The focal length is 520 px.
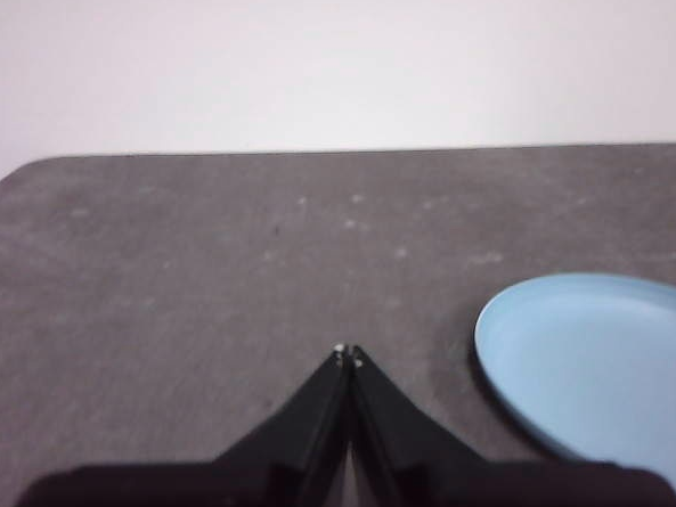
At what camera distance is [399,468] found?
0.07m

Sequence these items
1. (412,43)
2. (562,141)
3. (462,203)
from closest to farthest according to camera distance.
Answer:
1. (462,203)
2. (412,43)
3. (562,141)

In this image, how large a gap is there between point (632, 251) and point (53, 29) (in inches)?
29.35

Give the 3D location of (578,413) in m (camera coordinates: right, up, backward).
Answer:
(0.140, -0.093, -0.298)

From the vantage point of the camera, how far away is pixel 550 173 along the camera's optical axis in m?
0.70

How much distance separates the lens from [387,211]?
58.2 centimetres

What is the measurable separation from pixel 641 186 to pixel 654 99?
9.62 inches

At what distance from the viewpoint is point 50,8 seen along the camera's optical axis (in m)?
0.68

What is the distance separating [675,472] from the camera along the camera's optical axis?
10.26 inches

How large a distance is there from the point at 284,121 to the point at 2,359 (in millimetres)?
520

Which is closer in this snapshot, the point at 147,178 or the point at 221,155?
the point at 147,178

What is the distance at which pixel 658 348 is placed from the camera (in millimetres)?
351

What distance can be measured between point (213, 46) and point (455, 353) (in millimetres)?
567

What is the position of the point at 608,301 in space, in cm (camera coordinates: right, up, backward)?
(20.5, -3.6, -39.1)

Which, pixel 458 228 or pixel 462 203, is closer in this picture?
pixel 458 228

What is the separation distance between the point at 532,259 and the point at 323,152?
1.321 ft

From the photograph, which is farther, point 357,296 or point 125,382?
point 357,296

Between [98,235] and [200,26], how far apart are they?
0.34 metres

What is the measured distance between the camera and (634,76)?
0.79 meters

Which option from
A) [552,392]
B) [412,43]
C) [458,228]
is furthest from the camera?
[412,43]

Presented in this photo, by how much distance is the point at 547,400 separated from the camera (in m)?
0.31

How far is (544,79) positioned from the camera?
77.7cm

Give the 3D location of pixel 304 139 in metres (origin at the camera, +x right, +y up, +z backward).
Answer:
(-0.050, 0.173, -0.788)
